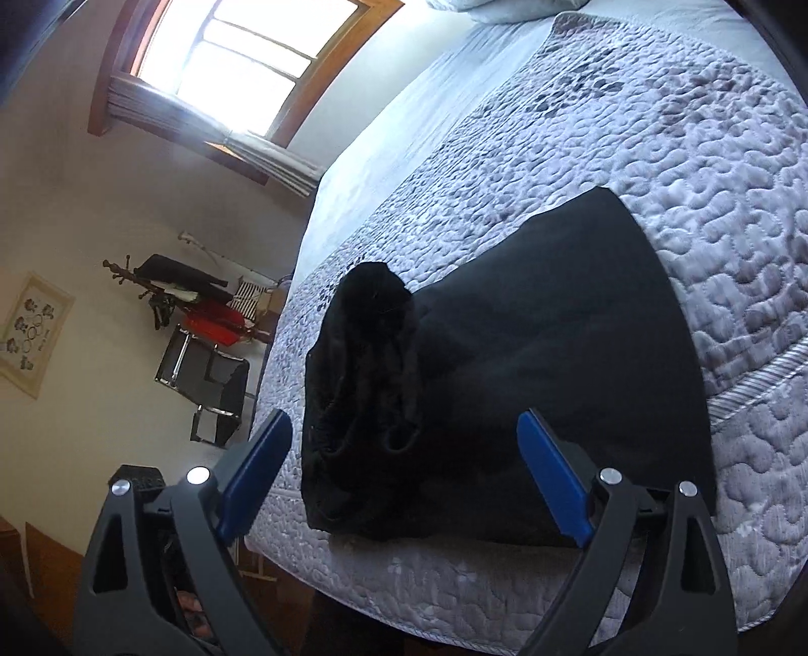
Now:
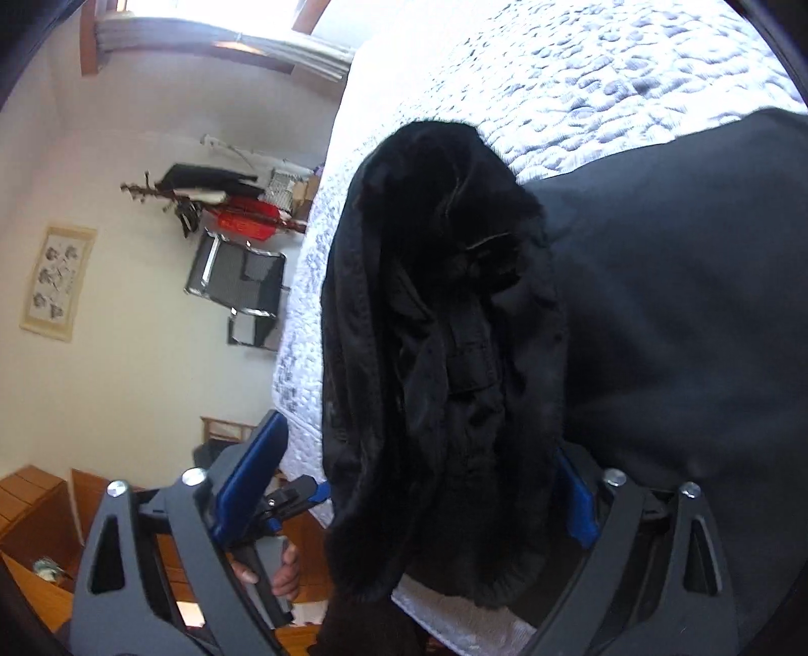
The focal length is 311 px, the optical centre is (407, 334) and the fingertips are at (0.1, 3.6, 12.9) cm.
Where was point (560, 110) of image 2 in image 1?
[457, 239]
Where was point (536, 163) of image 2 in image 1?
[440, 276]
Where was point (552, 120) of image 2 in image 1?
[452, 247]
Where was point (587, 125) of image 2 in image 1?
[470, 248]
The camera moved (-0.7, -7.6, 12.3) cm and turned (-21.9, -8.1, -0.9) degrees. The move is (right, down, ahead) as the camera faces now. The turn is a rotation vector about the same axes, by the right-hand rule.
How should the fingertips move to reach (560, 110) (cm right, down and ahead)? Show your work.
Same point in image 1: (457, 239)
Lens distortion: too large to triangulate
Depth by eye ≈ 19.0 cm
Right of the camera ≈ 13.1 cm
Down from the camera ≈ -19.1 cm
Offset = (right, down, depth) - fingertips = (13.1, -19.1, 19.0) - (0.1, 3.6, 12.9) = (13.0, -22.7, 6.1) cm
Between the fingers? no
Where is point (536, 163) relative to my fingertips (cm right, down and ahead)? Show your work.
Same point in image 1: (440, 276)
Lens distortion: too large to triangulate
Depth by eye ≈ 21.0 cm
Right of the camera ≈ 10.6 cm
Down from the camera ≈ -13.9 cm
Offset = (right, down, depth) - fingertips = (10.6, -13.9, 21.0) - (0.1, 3.6, 12.9) = (10.5, -17.5, 8.1) cm
Between the fingers? no
